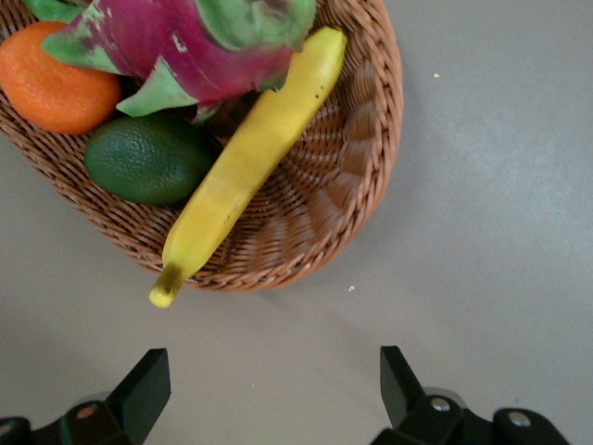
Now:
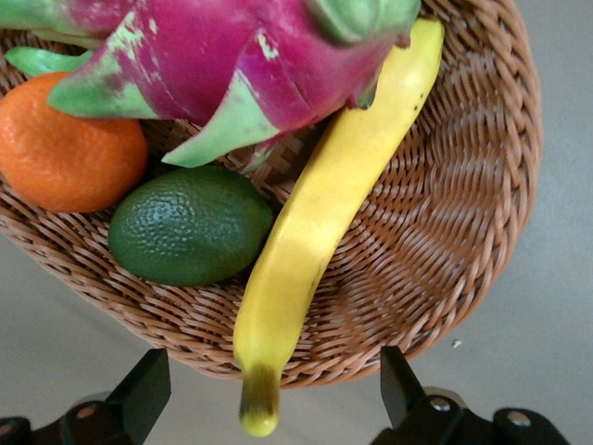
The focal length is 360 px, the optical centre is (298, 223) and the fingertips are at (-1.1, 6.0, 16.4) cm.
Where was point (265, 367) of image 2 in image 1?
[175, 266]
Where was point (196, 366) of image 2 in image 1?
[139, 263]
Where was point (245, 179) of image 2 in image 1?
[192, 129]
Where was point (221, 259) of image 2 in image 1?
[162, 186]
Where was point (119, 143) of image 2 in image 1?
[95, 86]
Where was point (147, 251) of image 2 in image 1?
[108, 171]
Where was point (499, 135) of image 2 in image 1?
[372, 129]
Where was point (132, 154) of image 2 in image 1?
[105, 96]
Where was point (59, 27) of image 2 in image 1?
out of view
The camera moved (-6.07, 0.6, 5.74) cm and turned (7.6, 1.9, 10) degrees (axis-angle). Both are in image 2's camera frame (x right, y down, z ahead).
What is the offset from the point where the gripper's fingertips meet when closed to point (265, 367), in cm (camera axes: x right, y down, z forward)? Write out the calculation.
Same point in image 1: (175, 266)
Lens distortion: small
With the camera's turn undone = (175, 266) rotated by (-7.6, -1.9, -10) degrees = (172, 339)
Shift in x = 172 − 265 = -93 px
Pixels from centre = 172 − 298 = -126 px
Depth = (focal length × move right − pixels from centre × move ahead) ÷ shift = (360 × (-6.07) − (-126) × 5.74) ÷ (-93) = (-2185.2 − (-723.24)) ÷ (-93) = -1461.96 ÷ (-93) = 15.7 cm
Right of the camera = (x − centre x) × depth ÷ focal length = (265 − 298) × 15.7 ÷ 360 = -1.4 cm
Down from the camera = (y − centre y) × depth ÷ focal length = (367 − 223) × 15.7 ÷ 360 = 6.3 cm
Offset = (right, down, depth) − fingertips = (-1.4, 6.3, 15.7) − (-1.1, 6.0, 16.4) = (-0.3, 0.3, -0.7) cm
Between the fingers? yes
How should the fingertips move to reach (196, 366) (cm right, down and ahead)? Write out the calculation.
Same point in image 1: (139, 263)
Lens distortion: small
With the camera's turn undone = (139, 263) rotated by (-7.6, -1.9, -10) degrees = (134, 343)
Shift in x = 134 − 196 = -62 px
Pixels from centre = 134 − 298 = -164 px
Depth = (focal length × move right − pixels from centre × move ahead) ÷ shift = (360 × (-6.07) − (-164) × 5.74) ÷ (-62) = (-2185.2 − (-941.36)) ÷ (-62) = -1243.84 ÷ (-62) = 20.1 cm
Right of the camera = (x − centre x) × depth ÷ focal length = (196 − 298) × 20.1 ÷ 360 = -5.7 cm
Down from the camera = (y − centre y) × depth ÷ focal length = (366 − 223) × 20.1 ÷ 360 = 8.0 cm
Offset = (right, down, depth) − fingertips = (-5.7, 8.0, 20.1) − (-1.1, 6.0, 16.4) = (-4.6, 2.0, 3.7) cm
Between the fingers? no
